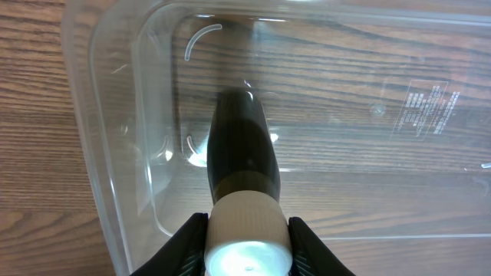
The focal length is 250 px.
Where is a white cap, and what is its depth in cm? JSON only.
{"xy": [248, 251], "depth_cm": 7.5}
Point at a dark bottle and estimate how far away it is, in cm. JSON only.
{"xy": [241, 158], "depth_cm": 10.7}
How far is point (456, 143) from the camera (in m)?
0.210
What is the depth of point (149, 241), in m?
0.231
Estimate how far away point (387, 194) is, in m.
0.230
